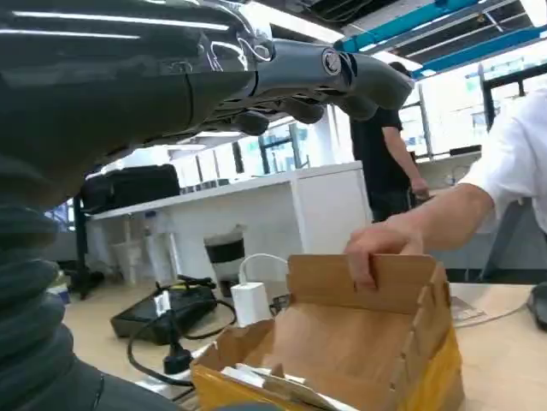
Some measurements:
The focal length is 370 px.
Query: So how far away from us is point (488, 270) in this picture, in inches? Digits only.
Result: 107.5
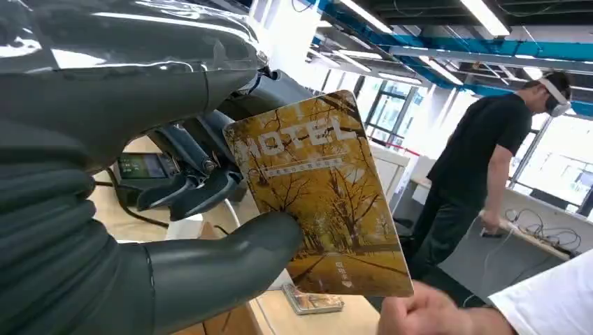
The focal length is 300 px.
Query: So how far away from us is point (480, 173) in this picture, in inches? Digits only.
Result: 64.8
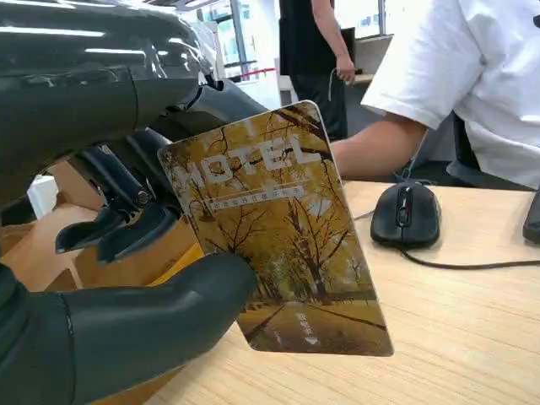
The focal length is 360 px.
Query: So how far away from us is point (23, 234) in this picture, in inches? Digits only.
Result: 11.6
